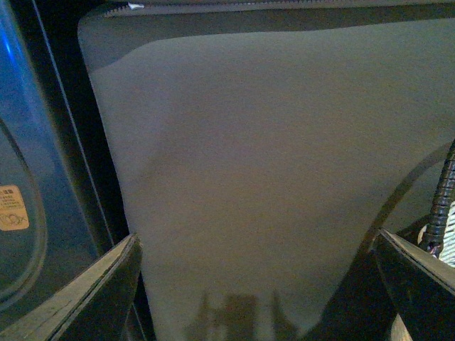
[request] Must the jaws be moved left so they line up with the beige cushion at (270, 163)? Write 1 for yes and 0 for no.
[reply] 0
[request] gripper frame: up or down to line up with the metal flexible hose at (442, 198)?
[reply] down
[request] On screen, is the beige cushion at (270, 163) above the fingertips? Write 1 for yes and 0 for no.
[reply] 1
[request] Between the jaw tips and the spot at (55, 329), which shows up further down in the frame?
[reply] the spot at (55, 329)
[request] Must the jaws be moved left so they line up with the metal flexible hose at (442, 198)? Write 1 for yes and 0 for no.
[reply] 0
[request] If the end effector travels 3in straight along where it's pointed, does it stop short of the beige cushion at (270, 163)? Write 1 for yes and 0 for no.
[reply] 1
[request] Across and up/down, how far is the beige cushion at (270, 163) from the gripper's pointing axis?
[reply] 3.3cm to the right, 5.9cm down
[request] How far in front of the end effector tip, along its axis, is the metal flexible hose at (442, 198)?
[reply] 7.7cm
